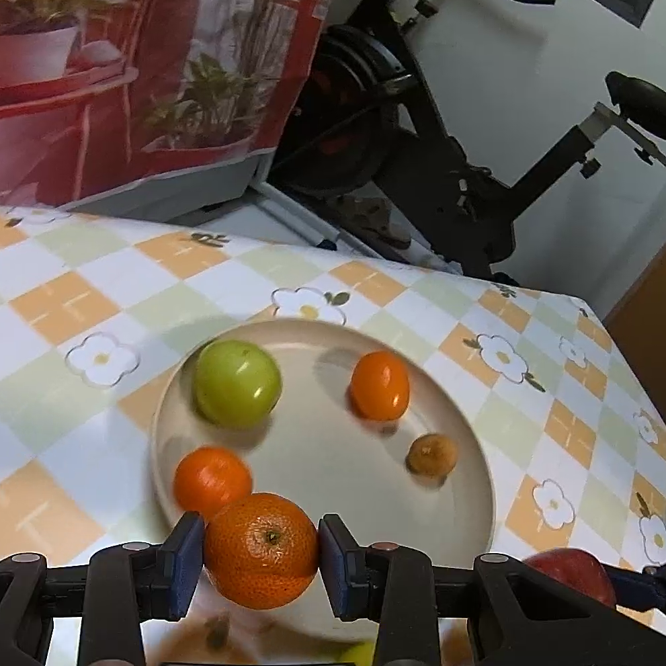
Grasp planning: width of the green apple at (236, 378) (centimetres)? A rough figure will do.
My estimate is 5 cm.
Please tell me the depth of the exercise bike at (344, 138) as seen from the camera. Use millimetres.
1161 mm.
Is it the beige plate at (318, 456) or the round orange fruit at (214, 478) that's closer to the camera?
The round orange fruit is nearer the lens.
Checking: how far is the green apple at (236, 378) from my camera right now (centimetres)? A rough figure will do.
I'd say 25 cm.
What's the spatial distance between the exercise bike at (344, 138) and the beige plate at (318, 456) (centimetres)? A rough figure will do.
Straight line: 115 cm.
